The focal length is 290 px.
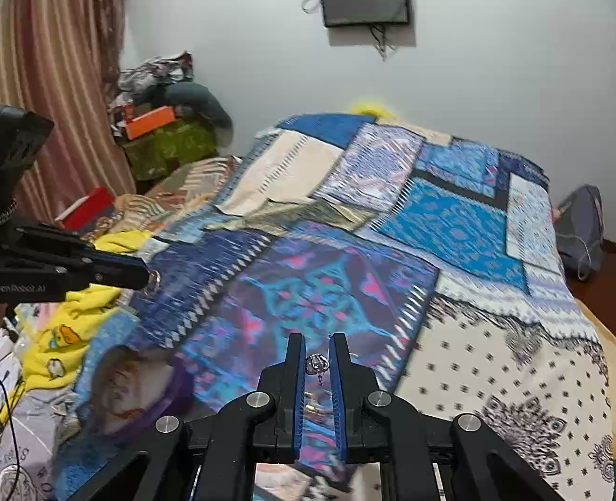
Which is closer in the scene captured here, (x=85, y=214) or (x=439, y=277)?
(x=439, y=277)

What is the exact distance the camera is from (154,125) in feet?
4.329

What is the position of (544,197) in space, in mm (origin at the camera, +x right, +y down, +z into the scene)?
(541, -134, 497)

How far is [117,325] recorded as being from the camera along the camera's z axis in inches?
14.93

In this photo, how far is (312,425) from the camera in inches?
7.99

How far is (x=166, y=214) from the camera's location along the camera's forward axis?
90.0 centimetres

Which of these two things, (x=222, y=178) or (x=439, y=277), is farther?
(x=222, y=178)

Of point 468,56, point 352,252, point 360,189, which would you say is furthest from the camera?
point 468,56

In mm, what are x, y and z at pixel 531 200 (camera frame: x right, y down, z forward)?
(493, -122, 501)

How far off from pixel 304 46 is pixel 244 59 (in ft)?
1.232

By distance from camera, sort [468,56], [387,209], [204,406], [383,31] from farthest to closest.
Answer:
[383,31], [468,56], [387,209], [204,406]

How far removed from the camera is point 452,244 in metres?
0.435

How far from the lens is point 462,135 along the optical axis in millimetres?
1173

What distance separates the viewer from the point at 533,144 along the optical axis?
1.001m

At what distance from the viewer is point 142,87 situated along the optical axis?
4.283ft

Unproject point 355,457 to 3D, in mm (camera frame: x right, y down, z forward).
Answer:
(13, 55, 62)

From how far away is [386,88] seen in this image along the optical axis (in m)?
1.202

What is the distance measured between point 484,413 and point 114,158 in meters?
2.043

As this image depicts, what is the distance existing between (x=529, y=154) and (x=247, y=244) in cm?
139.6

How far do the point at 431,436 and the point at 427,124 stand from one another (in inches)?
56.78

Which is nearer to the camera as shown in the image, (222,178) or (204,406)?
(204,406)

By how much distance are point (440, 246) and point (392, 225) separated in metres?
0.084

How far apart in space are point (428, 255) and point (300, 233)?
6.90 inches
